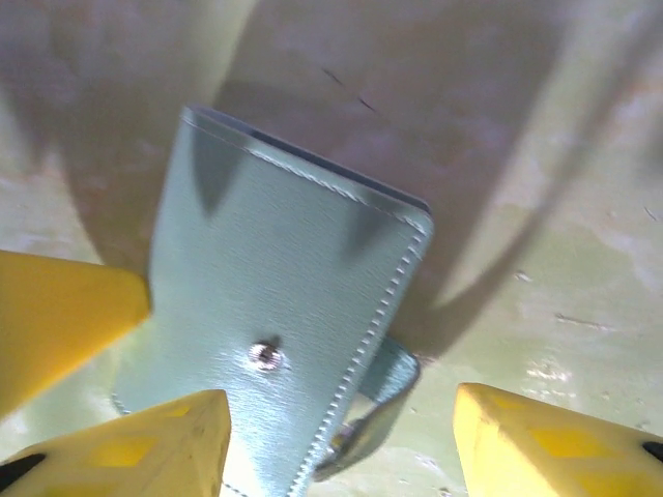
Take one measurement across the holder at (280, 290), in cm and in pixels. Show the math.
True size: about 7.9 cm
Opposite edges: (150, 284), (402, 347)
Size in pixels = sqrt((402 - 150)^2 + (347 - 284)^2) = 260 px
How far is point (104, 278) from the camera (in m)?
0.098
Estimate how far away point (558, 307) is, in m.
0.110
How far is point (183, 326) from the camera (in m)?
0.118
